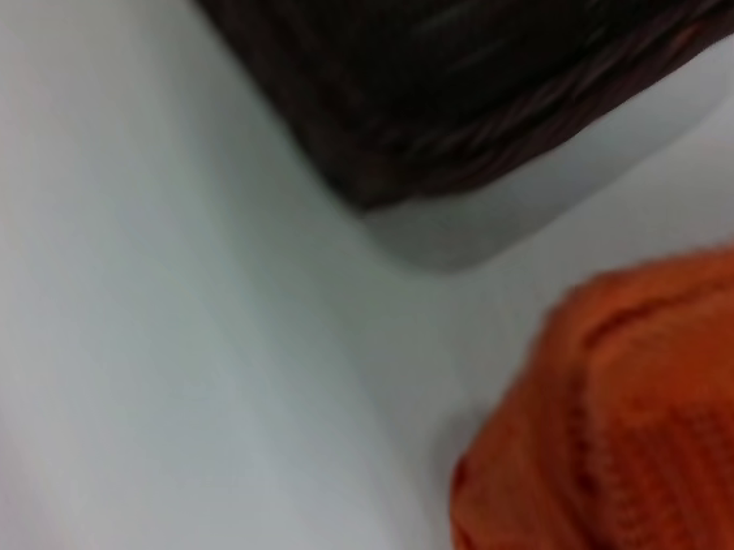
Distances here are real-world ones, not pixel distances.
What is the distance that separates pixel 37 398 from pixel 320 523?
0.347ft

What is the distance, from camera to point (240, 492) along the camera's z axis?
27.6 centimetres

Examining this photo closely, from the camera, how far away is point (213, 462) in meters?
0.276

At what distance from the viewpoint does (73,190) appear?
285mm

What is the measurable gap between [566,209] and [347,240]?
0.302ft

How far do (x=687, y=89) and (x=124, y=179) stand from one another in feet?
0.773

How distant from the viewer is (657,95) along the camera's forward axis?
13.31 inches

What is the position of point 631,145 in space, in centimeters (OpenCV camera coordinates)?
(11.1, -5.4, 33.2)

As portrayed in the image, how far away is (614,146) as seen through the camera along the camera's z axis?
0.330 m

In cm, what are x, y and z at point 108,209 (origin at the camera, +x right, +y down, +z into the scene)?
(-9.2, -2.4, 28.6)

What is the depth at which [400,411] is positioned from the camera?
29.3cm

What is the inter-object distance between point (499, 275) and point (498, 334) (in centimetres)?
2.3

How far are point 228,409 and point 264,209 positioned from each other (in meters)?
0.075

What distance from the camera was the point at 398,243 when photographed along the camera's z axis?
304 millimetres

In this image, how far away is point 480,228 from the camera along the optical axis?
1.026ft

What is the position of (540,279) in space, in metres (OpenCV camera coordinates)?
(0.069, 0.002, 0.313)

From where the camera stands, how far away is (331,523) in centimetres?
28.0

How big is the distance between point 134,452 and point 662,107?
0.253 m
